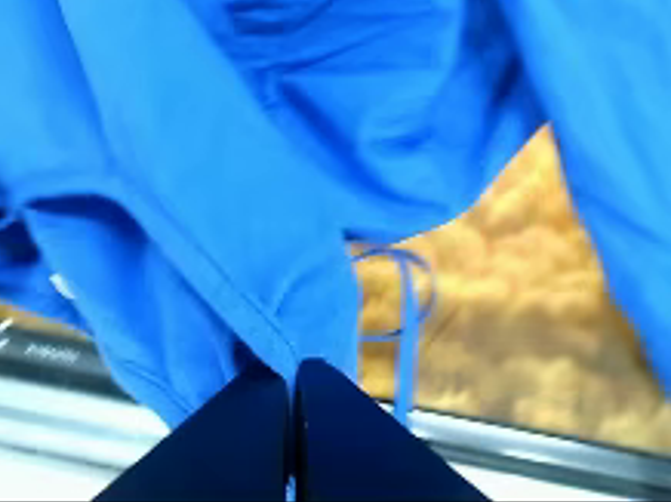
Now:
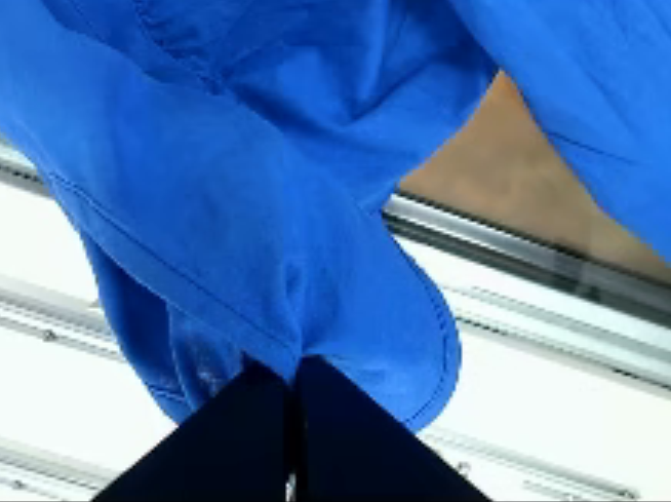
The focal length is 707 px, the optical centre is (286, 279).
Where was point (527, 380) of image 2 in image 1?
out of view
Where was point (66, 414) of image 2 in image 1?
out of view
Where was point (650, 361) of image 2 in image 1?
out of view
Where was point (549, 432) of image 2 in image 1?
out of view
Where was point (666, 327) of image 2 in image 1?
out of view
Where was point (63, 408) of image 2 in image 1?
out of view
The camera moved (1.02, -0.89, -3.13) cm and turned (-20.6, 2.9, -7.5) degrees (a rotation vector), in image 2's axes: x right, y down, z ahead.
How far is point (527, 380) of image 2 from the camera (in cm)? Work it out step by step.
Same point in image 1: out of view, so can't triangulate
Depth ≈ 46.5 cm
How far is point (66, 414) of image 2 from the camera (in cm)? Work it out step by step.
Same point in image 1: out of view, so can't triangulate
Depth ≈ 50.7 cm
